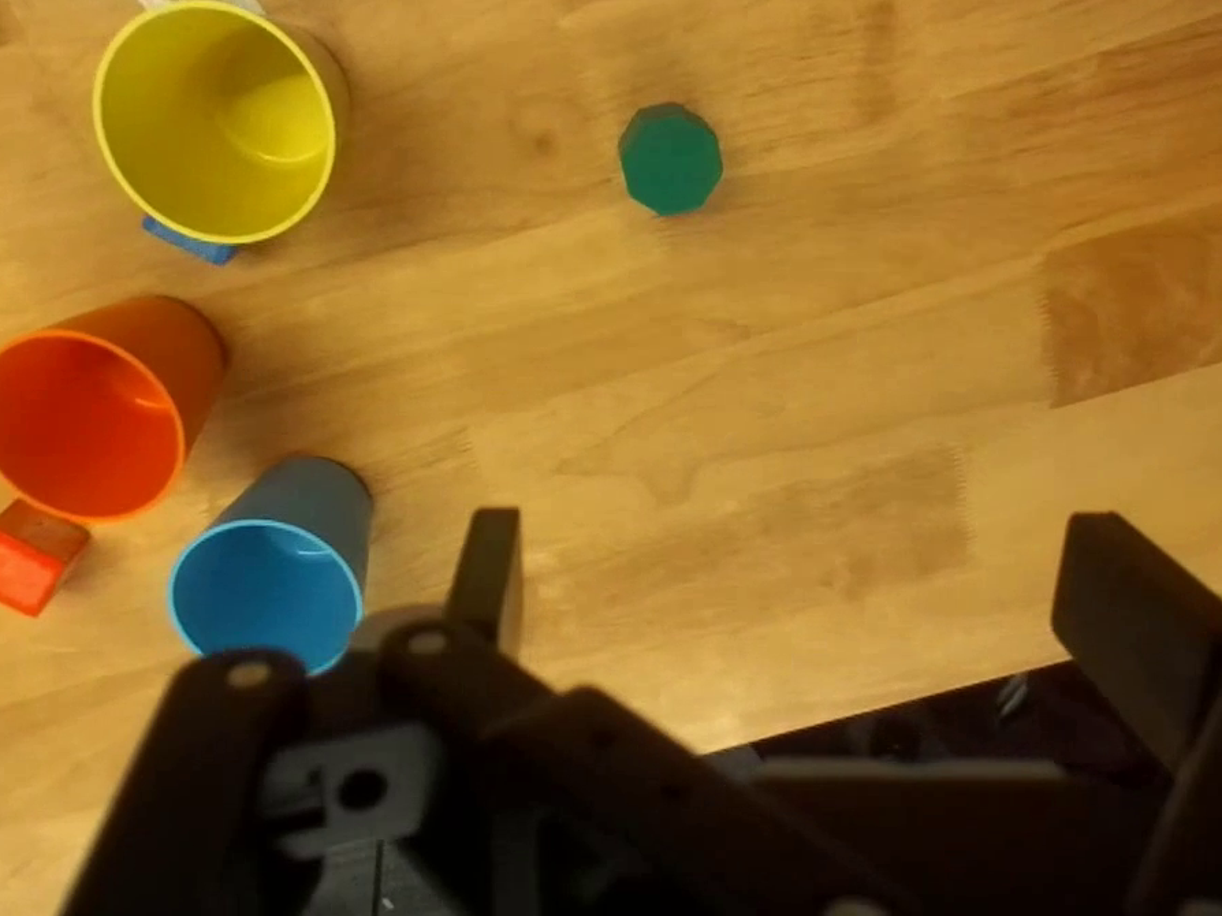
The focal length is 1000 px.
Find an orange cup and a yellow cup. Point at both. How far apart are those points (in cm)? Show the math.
Orange cup: at (99, 387), depth ≈ 43.4 cm
Yellow cup: at (220, 84), depth ≈ 39.8 cm
Difference in the image plane ≈ 13.6 cm
Depth difference = 43.4 - 39.8 = 3.6 cm
Distance = √(difference in the image plane² + depth difference²) = √(13.6² + 3.6²) = 14.1 cm
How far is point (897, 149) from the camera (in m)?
0.419
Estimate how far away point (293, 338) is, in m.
0.447
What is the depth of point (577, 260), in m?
0.436
